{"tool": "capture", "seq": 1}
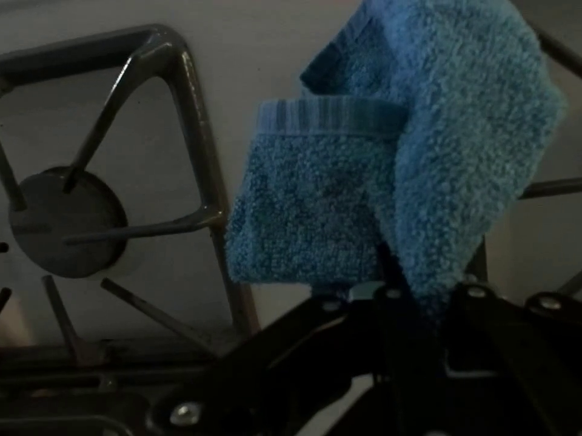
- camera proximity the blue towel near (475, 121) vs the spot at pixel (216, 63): blue towel near (475, 121)
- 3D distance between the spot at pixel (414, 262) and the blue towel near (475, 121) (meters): 0.04
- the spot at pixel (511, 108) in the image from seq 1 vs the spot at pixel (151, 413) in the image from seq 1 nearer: spot at pixel (151, 413) in the image from seq 1
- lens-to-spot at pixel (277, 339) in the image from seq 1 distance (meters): 0.11
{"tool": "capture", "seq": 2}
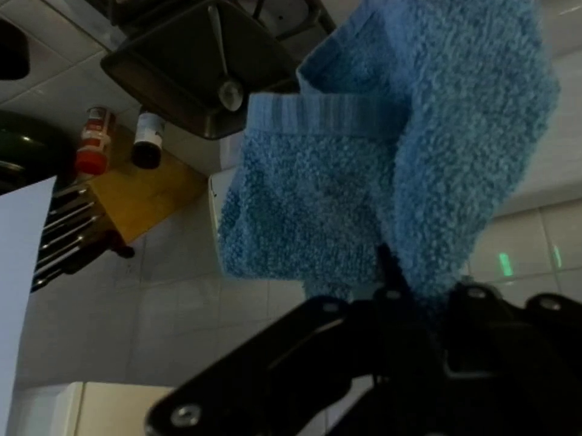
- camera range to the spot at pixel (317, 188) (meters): 0.15
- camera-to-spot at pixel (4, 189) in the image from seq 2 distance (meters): 0.84
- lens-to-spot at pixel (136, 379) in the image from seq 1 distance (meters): 0.36
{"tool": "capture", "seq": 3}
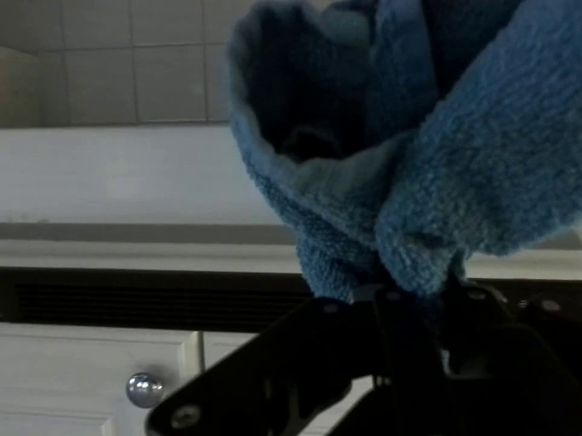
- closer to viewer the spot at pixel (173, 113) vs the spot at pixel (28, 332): spot at pixel (28, 332)
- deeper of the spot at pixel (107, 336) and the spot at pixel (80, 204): spot at pixel (107, 336)
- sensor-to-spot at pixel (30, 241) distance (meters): 0.37
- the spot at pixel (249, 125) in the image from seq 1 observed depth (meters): 0.28
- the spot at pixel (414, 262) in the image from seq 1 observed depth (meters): 0.12
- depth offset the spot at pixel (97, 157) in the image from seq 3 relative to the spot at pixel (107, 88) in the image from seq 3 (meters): -0.51
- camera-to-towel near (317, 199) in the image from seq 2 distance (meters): 0.16
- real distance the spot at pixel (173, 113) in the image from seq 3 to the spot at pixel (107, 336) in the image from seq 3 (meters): 0.40
